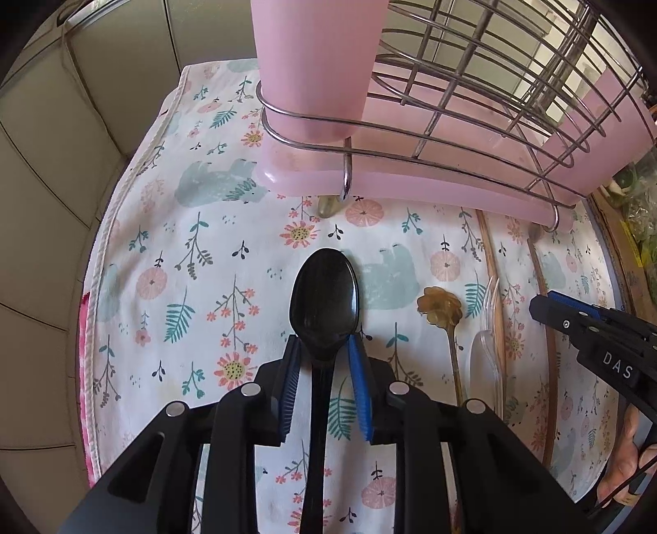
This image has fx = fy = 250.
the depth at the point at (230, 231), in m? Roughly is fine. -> About 0.14m.
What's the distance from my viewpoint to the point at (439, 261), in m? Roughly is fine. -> Looks like 0.15m.
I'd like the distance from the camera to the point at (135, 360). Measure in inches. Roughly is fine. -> About 4in from the camera.
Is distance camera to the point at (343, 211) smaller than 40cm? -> Yes
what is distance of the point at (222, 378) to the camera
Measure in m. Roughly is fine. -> 0.12m, roughly.
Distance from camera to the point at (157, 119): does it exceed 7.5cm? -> Yes
